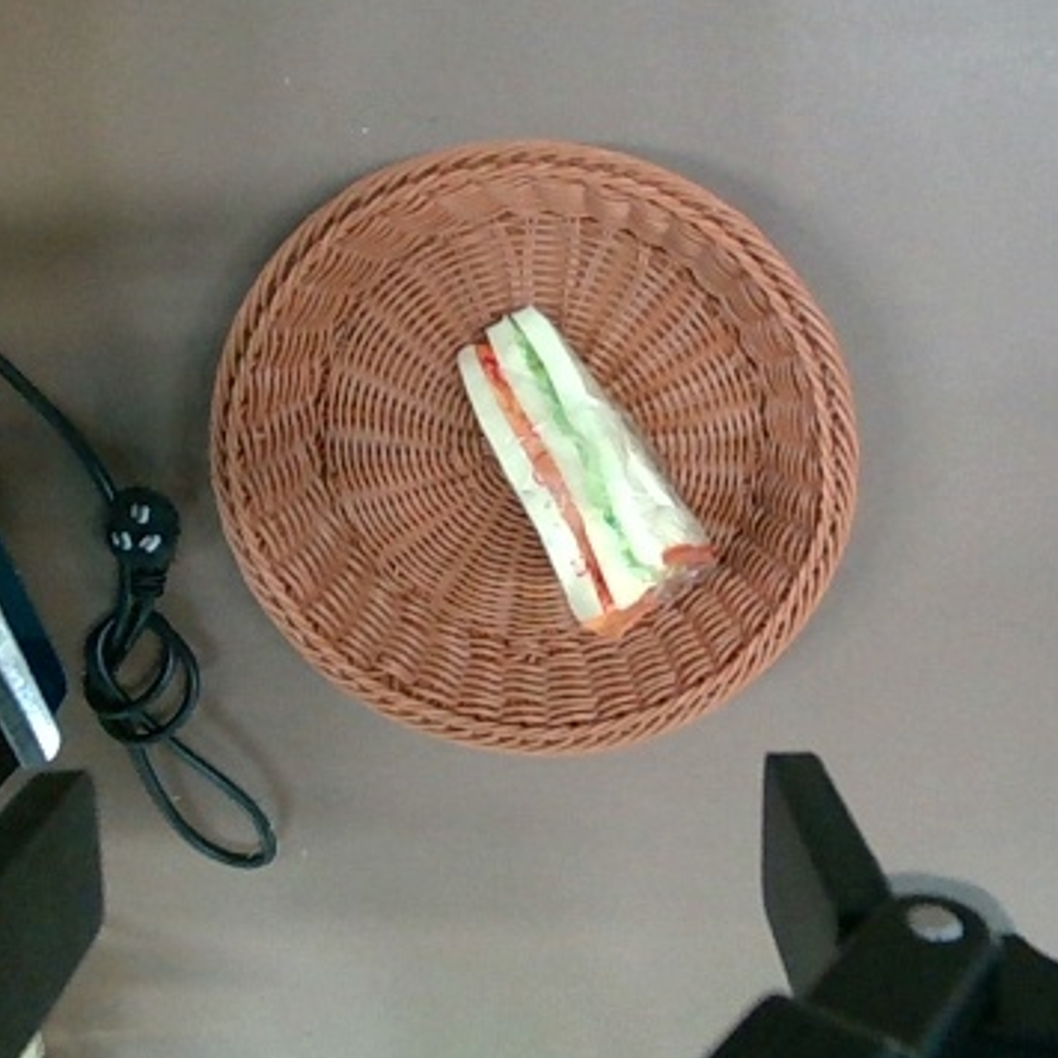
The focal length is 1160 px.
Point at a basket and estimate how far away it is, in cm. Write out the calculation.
Location: (352, 533)
Opposite edges: (212, 448), (857, 448)
Size in pixels = 857 - 212 = 645 px
Actual size ≈ 29.3 cm
Depth = focal length · actual size / size in pixels = 1160 · 29.3 / 645 = 52.7 cm
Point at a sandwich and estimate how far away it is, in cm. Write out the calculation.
Location: (578, 471)
Opposite edges: (480, 342), (655, 598)
Size in pixels = √((655 - 480)² + (598 - 342)²) = 310 px
Actual size ≈ 14.1 cm
Depth = focal length · actual size / size in pixels = 1160 · 14.1 / 310 = 52.8 cm
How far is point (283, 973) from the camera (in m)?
0.651
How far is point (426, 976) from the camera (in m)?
0.646
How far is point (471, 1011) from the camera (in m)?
0.650
